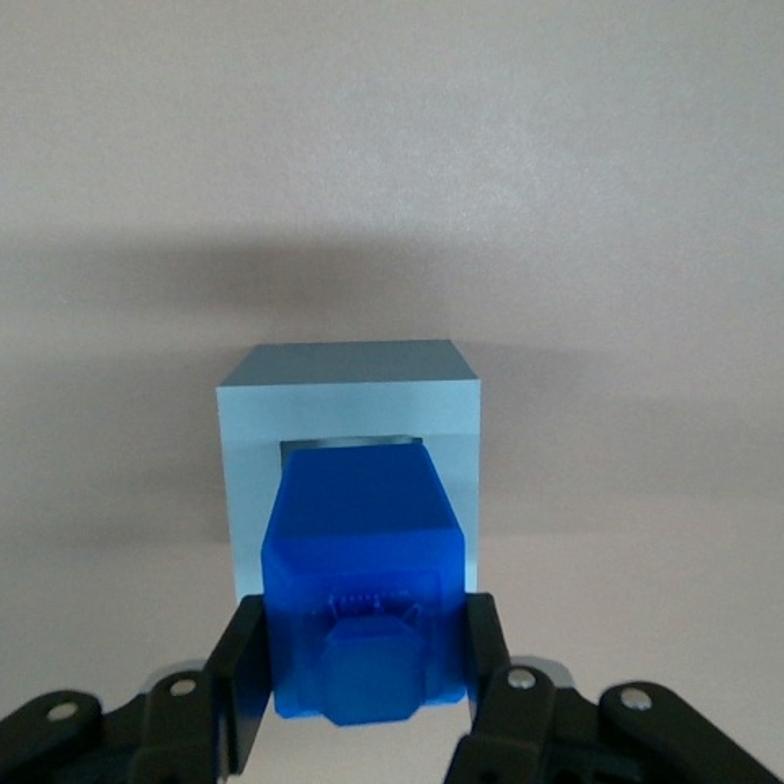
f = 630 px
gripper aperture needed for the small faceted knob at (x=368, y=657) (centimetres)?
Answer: 2.1
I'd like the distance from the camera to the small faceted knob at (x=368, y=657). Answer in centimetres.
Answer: 13.1
